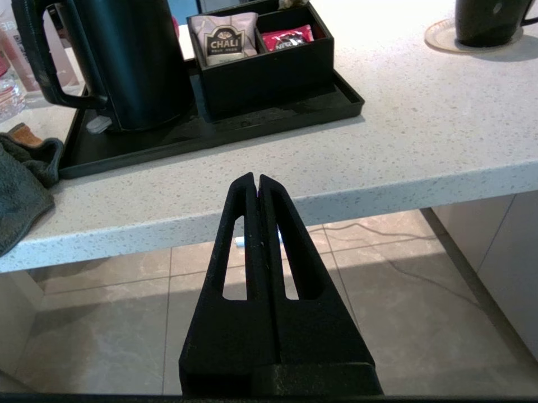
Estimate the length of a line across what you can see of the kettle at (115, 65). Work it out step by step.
Physical size: about 17.7 cm
Endpoints: (31, 65), (184, 65)
Size in pixels = 184 - 31 = 153 px
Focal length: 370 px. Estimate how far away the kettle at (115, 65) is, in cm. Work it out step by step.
Distance = focal length * physical size / size in pixels = 370 * 17.7 / 153 = 42.8 cm
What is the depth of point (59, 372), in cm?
119.0
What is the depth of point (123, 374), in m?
1.15
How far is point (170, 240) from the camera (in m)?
0.36
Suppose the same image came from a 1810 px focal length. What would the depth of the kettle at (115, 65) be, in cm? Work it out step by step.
Distance = focal length * physical size / size in pixels = 1810 * 17.7 / 153 = 209.4 cm
